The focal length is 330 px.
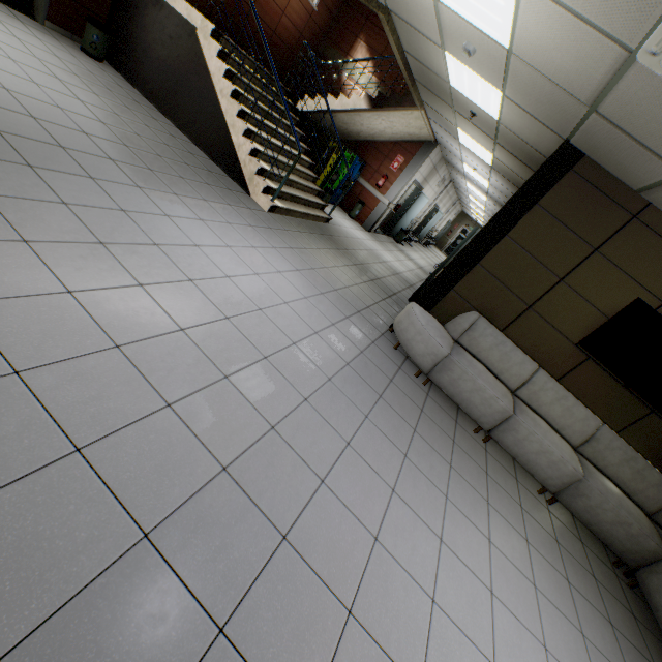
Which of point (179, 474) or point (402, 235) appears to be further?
point (402, 235)

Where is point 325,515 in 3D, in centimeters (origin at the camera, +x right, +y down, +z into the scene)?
(-4, 116, 208)

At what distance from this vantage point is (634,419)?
4402 mm

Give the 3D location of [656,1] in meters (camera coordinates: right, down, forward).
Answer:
(1.86, -1.88, 1.89)

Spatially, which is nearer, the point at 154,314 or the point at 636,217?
the point at 154,314

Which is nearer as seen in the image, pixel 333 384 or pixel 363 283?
pixel 333 384

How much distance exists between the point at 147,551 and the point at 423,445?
8.74ft

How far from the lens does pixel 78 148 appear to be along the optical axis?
3488 millimetres

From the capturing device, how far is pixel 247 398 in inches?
94.1

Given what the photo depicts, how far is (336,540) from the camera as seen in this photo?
2.00 meters

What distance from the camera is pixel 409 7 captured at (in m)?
4.06

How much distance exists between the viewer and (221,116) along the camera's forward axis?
19.6ft

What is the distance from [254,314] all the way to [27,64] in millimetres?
4618

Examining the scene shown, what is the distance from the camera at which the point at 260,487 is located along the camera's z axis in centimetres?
194

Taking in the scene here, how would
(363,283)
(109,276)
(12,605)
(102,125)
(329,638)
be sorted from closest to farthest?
(12,605) < (329,638) < (109,276) < (102,125) < (363,283)

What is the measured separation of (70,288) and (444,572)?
3187 millimetres

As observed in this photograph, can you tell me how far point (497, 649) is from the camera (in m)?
2.14

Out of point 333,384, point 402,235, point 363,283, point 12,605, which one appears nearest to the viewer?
point 12,605

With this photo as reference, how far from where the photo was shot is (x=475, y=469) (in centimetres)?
373

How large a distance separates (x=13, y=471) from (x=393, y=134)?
10.9 meters

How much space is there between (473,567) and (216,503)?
6.89 feet

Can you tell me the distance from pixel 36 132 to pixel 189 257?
1.89 m

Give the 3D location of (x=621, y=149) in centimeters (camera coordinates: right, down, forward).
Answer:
(297, -186, 338)
